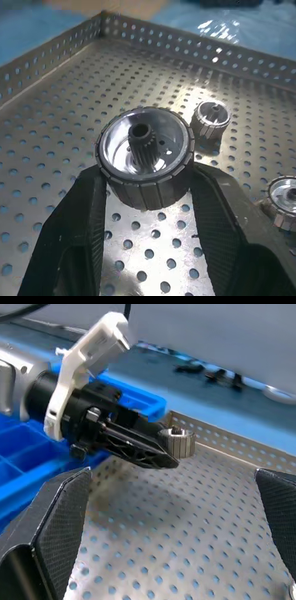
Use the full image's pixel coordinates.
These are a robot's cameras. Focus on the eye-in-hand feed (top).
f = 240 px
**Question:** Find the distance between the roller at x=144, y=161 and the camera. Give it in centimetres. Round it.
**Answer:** 9

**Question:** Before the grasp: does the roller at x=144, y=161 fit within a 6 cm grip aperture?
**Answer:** Yes.

